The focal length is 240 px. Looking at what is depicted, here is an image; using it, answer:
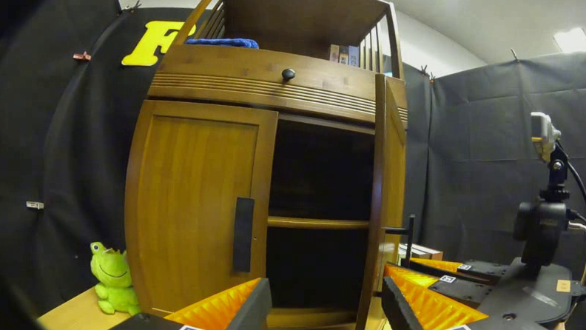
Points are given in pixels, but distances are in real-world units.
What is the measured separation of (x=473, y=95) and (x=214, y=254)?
4.677 ft

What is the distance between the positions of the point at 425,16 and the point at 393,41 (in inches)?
76.43

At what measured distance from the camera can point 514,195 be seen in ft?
2.30

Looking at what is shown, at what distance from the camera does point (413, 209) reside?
117.6 cm

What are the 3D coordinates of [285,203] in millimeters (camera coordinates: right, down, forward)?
(-25, 147, 780)

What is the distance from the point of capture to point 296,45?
34.12 inches

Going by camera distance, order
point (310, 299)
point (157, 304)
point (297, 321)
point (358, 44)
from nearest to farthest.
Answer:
point (157, 304)
point (297, 321)
point (310, 299)
point (358, 44)

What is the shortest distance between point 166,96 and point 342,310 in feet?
2.34

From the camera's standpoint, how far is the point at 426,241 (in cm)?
110.5

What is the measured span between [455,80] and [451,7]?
1.24 m

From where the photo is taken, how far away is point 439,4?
1.40m

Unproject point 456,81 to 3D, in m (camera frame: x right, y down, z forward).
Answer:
(0.967, -0.595, 1.102)

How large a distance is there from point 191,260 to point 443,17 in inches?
108.45

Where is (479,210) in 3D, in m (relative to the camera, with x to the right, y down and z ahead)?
(0.890, 0.253, 0.866)

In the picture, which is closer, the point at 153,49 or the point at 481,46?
the point at 153,49

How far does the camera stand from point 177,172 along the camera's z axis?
0.40m

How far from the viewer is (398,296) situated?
0.10 meters

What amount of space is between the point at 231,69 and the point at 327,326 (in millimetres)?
690

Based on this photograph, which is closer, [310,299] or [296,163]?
[310,299]

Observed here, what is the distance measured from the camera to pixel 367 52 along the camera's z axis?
797 mm

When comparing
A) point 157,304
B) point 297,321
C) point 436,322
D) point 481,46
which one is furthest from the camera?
point 481,46

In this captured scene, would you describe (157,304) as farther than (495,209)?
No

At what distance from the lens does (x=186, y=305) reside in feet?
1.23
